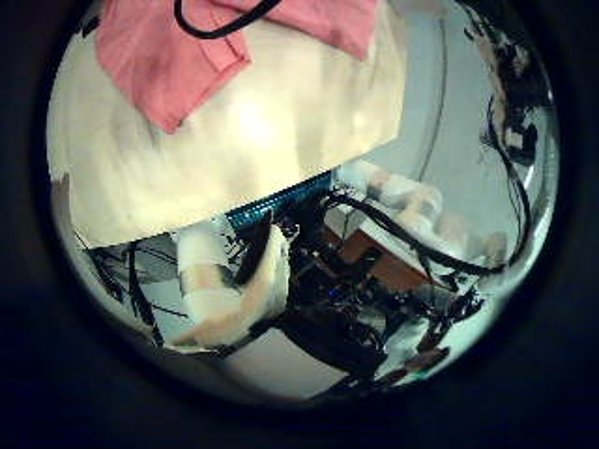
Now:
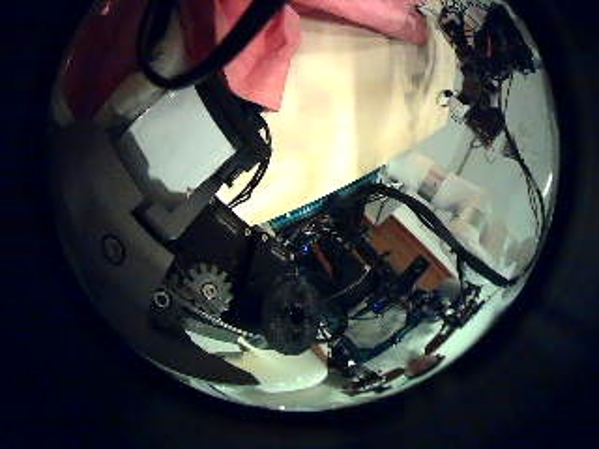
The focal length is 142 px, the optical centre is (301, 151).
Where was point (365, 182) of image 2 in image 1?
[318, 188]
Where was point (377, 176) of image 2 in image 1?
[329, 183]
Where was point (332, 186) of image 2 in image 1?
[281, 184]
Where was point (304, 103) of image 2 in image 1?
[254, 113]
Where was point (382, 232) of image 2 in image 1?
[352, 246]
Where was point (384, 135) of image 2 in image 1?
[326, 143]
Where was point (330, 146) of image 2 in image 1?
[276, 148]
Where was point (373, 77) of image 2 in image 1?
[310, 96]
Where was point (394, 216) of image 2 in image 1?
[361, 229]
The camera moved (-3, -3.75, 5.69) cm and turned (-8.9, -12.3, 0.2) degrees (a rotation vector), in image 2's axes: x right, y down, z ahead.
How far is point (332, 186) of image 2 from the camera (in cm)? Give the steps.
Same point in image 1: (281, 184)
Lens distortion: small
With the camera's turn undone = (281, 184) rotated by (8.9, 12.3, -0.2) degrees = (312, 161)
Disparity in y = 161 − 186 = -25 px
Pixels from centre = 161 − 151 = 10 px
Depth = (focal length × move down − pixels from centre × move ahead) / disparity = (142 × (-3.75) − 10 × 5.69) / (-25) = (-532.5 − 56.9) / (-25) = -589.4 / (-25) = 23.6 cm
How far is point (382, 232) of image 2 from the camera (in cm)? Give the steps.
Same point in image 1: (352, 246)
Lens distortion: too large to triangulate
Estimated depth ≈ 124.7 cm
